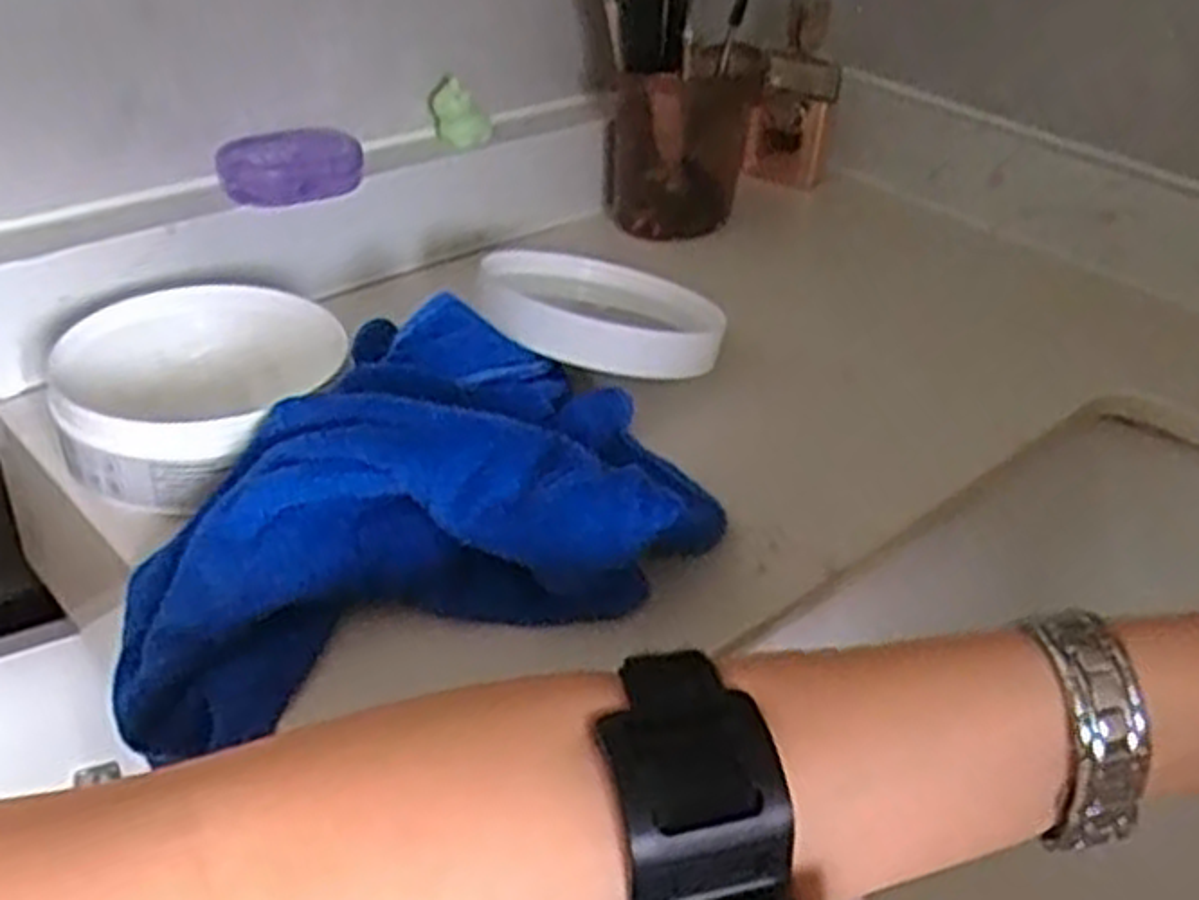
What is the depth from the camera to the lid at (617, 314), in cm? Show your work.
Edges: (476, 286), (721, 347)
Actual size across the view ≈ 10.5 cm
Apparent size = √((721 - 476)² + (347 - 286)²) = 252 px
Focal length ≈ 1160 px
Depth = focal length × actual size / apparent size = 1160 × 10.5 / 252 = 48.3 cm
